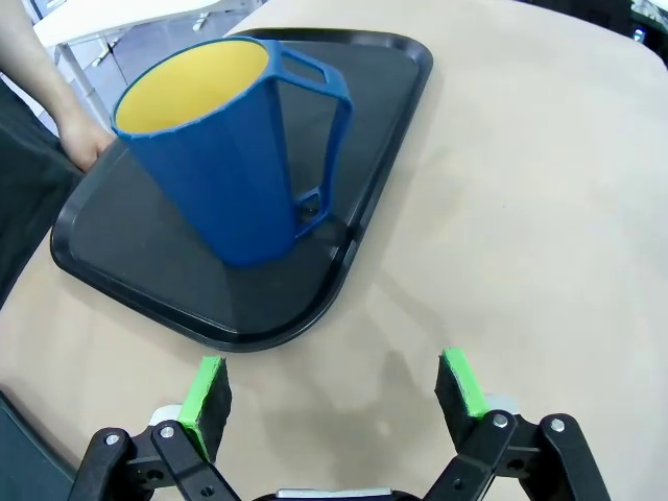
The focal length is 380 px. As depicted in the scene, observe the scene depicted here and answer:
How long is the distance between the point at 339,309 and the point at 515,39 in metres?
0.38

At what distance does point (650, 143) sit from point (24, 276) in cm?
59.7

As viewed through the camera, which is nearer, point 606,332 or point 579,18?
point 606,332

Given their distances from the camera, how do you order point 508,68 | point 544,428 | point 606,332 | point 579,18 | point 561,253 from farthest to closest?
point 579,18 > point 508,68 > point 561,253 > point 606,332 > point 544,428

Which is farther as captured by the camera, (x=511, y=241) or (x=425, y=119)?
(x=425, y=119)

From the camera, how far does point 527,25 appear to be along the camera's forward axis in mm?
377

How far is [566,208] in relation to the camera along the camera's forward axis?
0.756 ft

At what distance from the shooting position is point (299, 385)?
0.19 meters

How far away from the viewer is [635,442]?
0.14m

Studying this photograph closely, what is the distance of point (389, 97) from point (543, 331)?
0.23 meters

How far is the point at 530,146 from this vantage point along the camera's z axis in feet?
0.86

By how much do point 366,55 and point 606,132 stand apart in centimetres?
24.6

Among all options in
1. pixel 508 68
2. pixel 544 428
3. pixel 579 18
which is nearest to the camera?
pixel 544 428

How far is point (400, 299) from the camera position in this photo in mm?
213

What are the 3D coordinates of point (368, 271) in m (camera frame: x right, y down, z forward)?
(0.021, 0.009, 0.224)

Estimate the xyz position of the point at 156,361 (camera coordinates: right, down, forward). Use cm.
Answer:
(-10.9, 6.5, 21.0)

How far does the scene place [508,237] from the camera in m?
0.23

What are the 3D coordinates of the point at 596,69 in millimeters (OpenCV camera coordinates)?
(302, -215, 319)

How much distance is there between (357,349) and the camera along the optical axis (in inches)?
7.92

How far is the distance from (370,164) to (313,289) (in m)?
0.10

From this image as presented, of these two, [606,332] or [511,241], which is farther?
[511,241]

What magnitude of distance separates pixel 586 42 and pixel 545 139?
0.26 metres

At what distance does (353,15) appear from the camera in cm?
41.6
